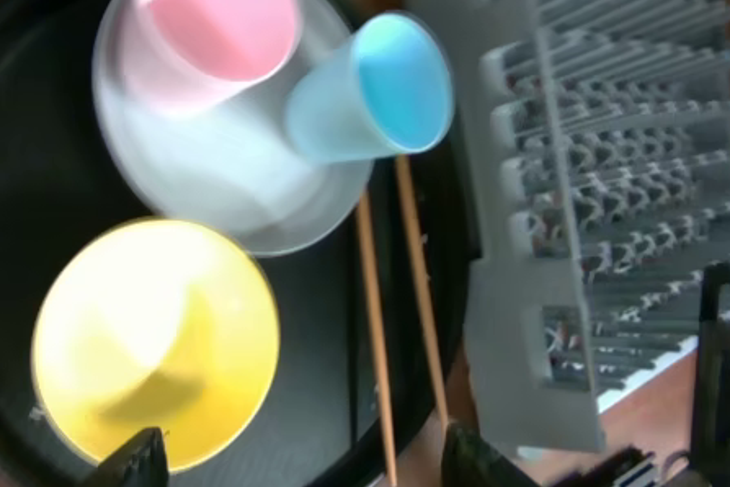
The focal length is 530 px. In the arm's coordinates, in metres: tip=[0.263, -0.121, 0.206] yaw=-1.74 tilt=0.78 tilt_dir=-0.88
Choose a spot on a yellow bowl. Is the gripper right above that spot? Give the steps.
Yellow bowl: pixel (155, 327)
Where the gripper would land: (82, 366)
Error right in the image: about 0.039 m
Error up in the image: about 0.019 m
Image right, in the arm's axes = (cos(yaw), sin(yaw)) = (cos(-1.74), sin(-1.74)) = (-0.168, -0.986)
Image up, in the arm's axes = (-sin(yaw), cos(yaw)) = (0.986, -0.168)
Move = error right * image right + error up * image up = 0.039 * (-0.168, -0.986) + 0.019 * (0.986, -0.168) = (0.012, -0.042) m
New position = tip + move = (0.263, -0.121) + (0.012, -0.042) = (0.275, -0.163) m
Distance to move = sqrt(0.012^2 + (-0.042)^2) = 0.044 m
Lined up (within 0.02 m)? 0.044 >= 0.02, so no
